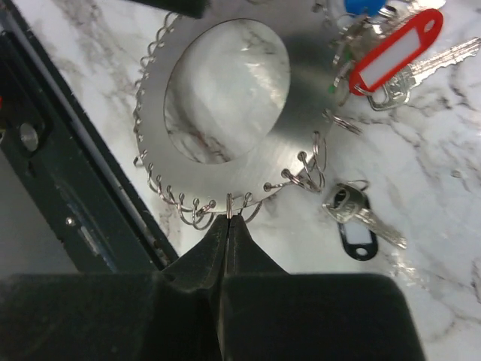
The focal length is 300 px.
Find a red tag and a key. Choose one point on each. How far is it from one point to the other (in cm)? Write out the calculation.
Red tag: pixel (409, 41), depth ≈ 13.3 cm
Key: pixel (351, 210), depth ≈ 18.0 cm
Difference across the image ≈ 8.2 cm
Depth difference = 18.0 - 13.3 = 4.7 cm
Distance = √(difference across the image² + depth difference²) = √(8.2² + 4.7²) = 9.5 cm
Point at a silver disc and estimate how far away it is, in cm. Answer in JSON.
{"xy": [293, 20], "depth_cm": 15.3}
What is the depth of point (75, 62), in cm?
26.4
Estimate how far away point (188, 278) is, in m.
0.073
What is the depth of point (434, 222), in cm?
16.4
